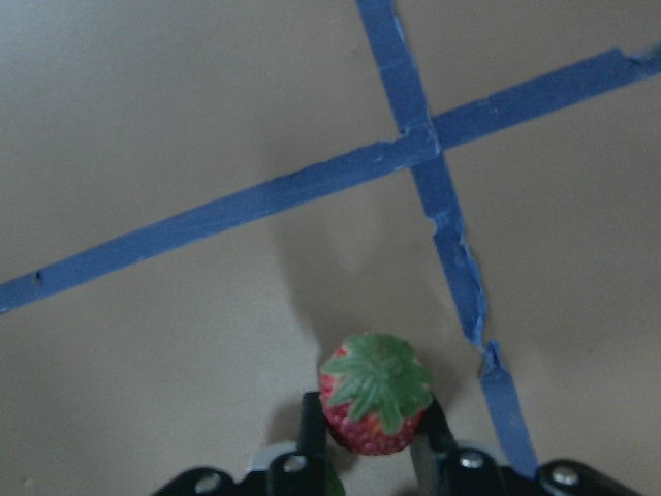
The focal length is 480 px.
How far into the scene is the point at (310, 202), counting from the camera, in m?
0.146 m.
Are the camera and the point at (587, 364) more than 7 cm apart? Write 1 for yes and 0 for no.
1
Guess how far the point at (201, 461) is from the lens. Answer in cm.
17.5 cm.
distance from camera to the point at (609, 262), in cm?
13.6 cm.
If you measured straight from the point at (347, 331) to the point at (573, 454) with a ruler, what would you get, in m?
0.082 m.
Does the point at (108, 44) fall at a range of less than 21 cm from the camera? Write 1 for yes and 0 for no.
1
